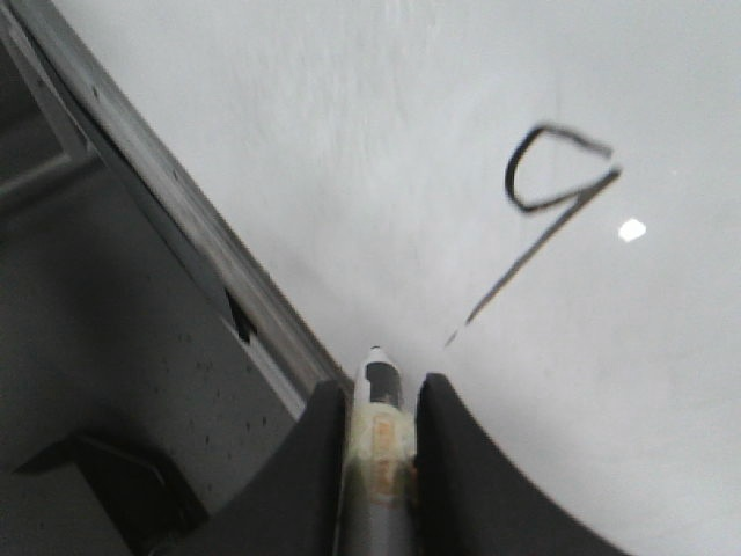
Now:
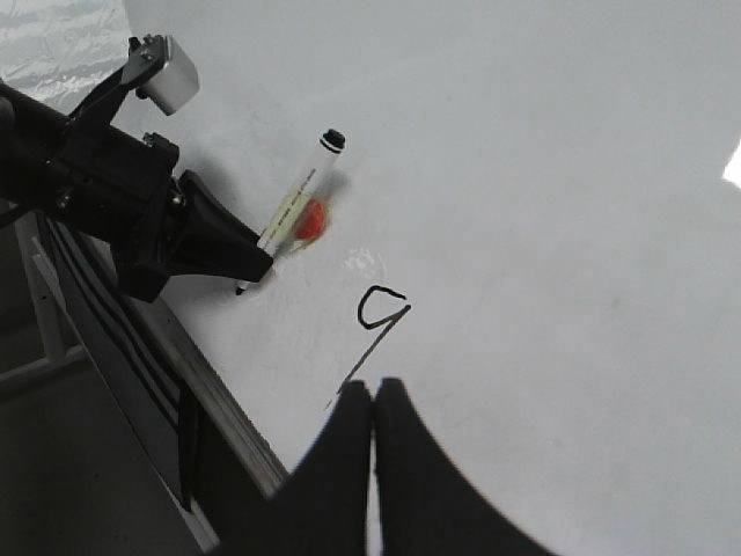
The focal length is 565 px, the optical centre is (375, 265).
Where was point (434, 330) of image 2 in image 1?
[675, 226]
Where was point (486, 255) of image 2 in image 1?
out of view
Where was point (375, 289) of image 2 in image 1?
[544, 131]
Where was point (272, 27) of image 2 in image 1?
out of view
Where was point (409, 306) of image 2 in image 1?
[617, 171]
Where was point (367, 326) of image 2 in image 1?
[526, 207]
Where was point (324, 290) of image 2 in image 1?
[436, 134]
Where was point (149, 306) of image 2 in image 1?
[141, 150]
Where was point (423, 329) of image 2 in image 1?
[648, 222]
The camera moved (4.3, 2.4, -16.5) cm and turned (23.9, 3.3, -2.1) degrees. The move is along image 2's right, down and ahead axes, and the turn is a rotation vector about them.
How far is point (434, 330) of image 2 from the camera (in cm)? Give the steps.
In image 1: (675, 226)
Lens distortion: small
With the camera's turn undone = (675, 226) rotated by (-23.9, -3.3, 2.1) degrees = (649, 479)
Parallax in x = 649 - 434 = 215 px
Pixels from centre = 649 - 375 = 274 px
Depth = (focal length * move right - pixels from centre * move ahead) / parallax = (565 * 4.3 - 274 * (-16.5)) / 215 = (2429.5 - (-4521)) / 215 = 6950.5 / 215 = 32.3 cm
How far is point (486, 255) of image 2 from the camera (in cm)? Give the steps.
In image 1: out of view, so can't triangulate
Depth by eye ≈ 32.2 cm
